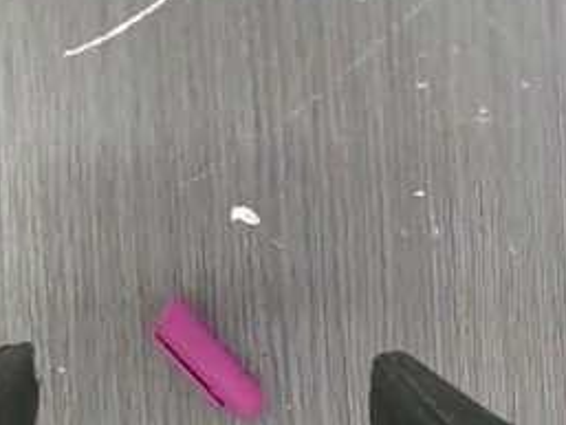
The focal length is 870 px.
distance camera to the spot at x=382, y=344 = 28 cm
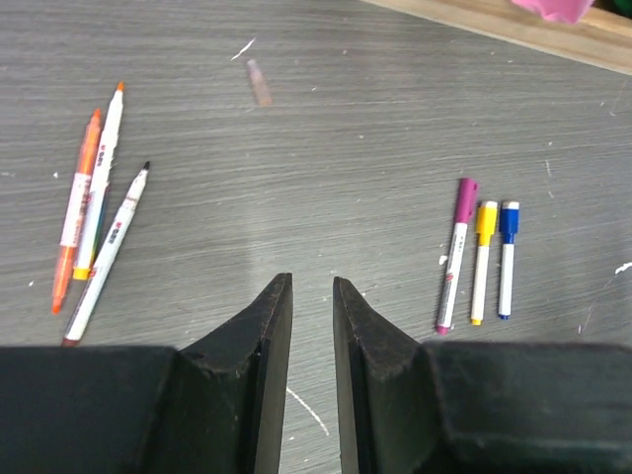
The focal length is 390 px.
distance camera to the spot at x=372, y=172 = 33 cm
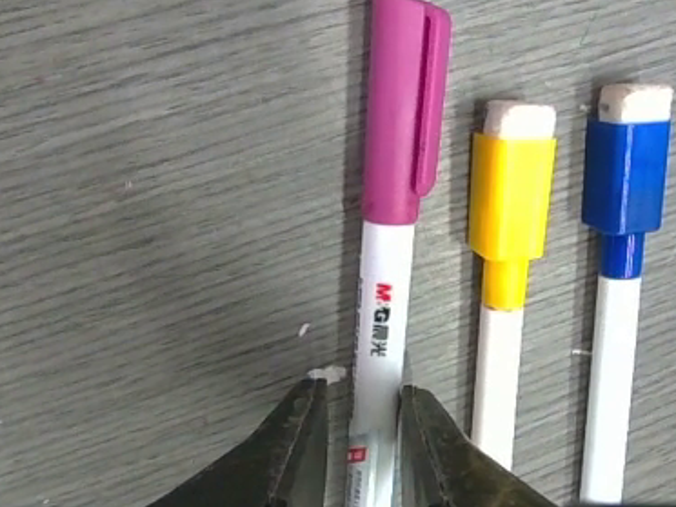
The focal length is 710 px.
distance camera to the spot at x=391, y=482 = 15 cm
